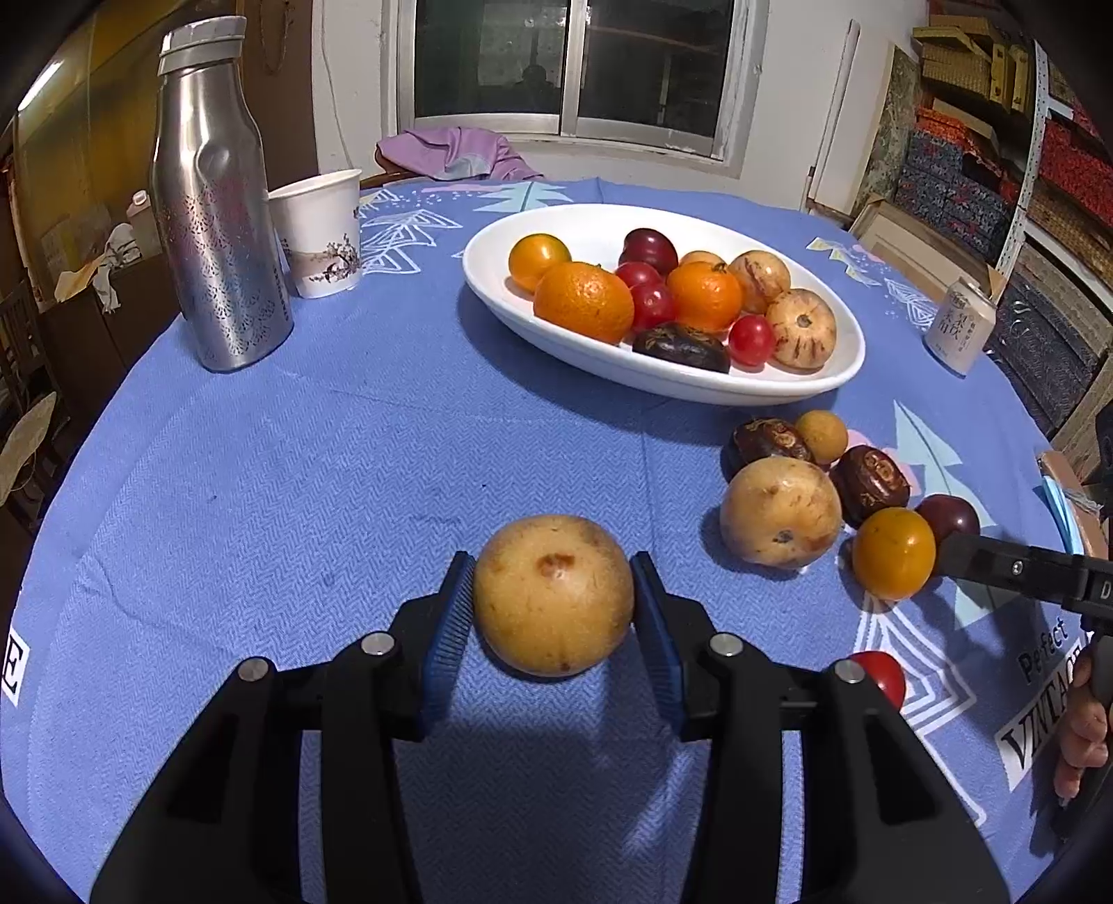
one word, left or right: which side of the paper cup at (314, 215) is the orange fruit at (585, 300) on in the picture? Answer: right
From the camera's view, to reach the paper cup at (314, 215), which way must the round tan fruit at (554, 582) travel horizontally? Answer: left
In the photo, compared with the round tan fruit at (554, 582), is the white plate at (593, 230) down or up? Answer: up
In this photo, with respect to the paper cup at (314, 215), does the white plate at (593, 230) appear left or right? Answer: right
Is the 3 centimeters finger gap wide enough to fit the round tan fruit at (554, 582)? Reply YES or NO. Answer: NO
